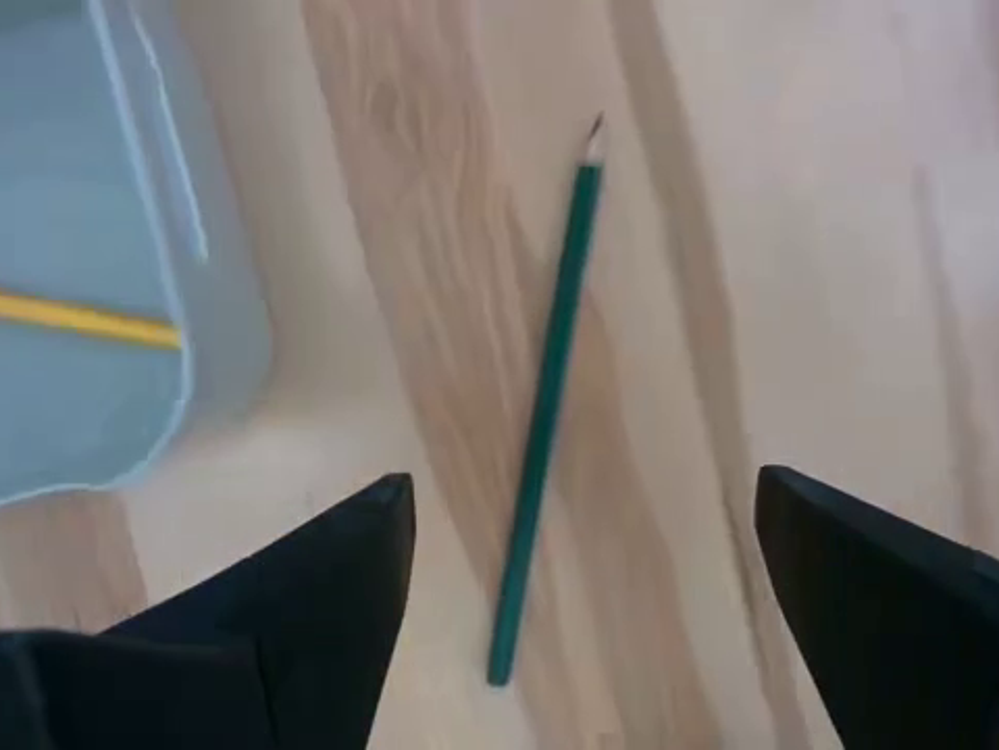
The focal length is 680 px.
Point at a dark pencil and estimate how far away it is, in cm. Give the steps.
Location: (542, 407)
Endpoints: (496, 687), (599, 117)
Size in pixels = sqrt((599 - 496)^2 + (687 - 117)^2) = 579 px
Real size: about 17.9 cm
Distance = focal length * real size / size in pixels = 680 * 17.9 / 579 = 21.0 cm
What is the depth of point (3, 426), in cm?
19.4
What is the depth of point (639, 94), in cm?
20.7
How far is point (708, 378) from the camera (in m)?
0.212
